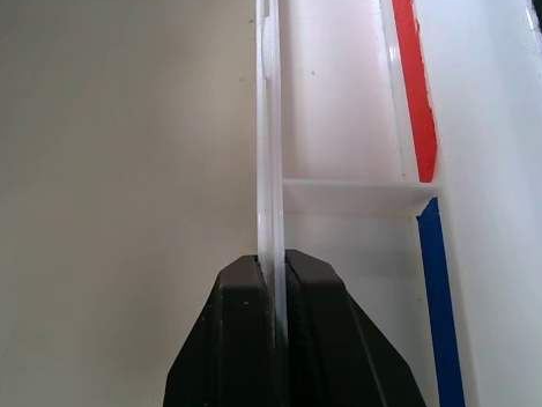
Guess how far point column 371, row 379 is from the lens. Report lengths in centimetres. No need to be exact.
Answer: The depth is 6 centimetres.
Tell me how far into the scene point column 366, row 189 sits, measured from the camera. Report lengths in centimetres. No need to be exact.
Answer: It's 12 centimetres away.
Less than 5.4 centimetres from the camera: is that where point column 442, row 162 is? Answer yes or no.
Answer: no
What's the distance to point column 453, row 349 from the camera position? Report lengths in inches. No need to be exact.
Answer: Approximately 4 inches.
